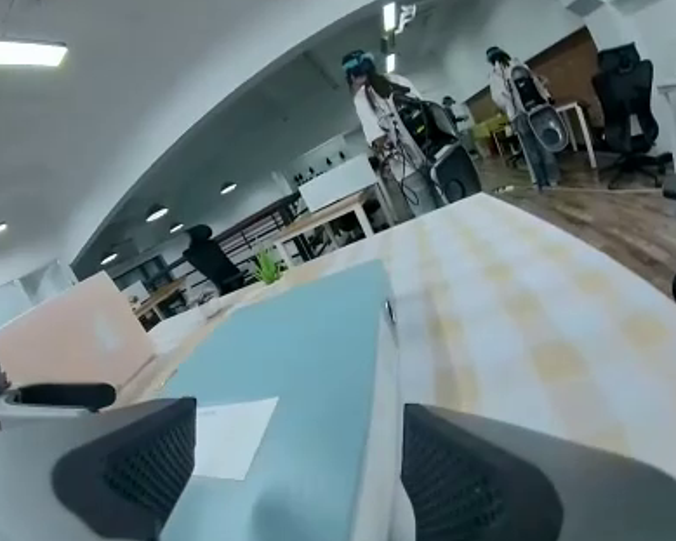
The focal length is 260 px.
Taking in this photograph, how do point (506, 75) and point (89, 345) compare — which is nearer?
point (89, 345)

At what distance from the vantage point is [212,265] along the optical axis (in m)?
2.10

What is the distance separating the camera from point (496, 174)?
365.5 centimetres

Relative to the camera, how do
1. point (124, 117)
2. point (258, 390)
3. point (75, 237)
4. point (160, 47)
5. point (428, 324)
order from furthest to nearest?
point (75, 237) > point (124, 117) > point (160, 47) > point (428, 324) > point (258, 390)

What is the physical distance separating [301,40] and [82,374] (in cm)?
254.3

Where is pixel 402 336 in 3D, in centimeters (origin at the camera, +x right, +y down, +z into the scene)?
(6.3, 6.3, 25.0)

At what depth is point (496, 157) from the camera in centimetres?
479.1

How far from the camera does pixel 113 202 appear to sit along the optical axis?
106.00 inches

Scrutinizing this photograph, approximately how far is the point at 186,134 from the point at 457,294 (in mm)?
2983

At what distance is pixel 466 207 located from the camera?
0.51 m

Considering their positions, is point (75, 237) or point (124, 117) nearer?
point (124, 117)

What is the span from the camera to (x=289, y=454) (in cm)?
9.6

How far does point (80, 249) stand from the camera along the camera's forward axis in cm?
318.2

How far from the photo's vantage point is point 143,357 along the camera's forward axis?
49.3 cm

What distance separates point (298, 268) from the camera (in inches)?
26.58

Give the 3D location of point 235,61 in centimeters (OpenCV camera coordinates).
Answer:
(-84.8, -189.1, 187.2)

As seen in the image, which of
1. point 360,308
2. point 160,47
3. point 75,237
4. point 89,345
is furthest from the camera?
point 75,237

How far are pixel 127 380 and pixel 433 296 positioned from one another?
0.61 metres

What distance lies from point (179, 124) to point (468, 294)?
298.3 centimetres

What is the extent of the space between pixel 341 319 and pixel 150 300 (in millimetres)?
3133

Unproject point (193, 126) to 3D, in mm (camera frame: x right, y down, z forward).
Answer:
(-1399, -1475, 2185)

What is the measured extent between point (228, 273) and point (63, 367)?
195.5 cm

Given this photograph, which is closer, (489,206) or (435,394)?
(435,394)
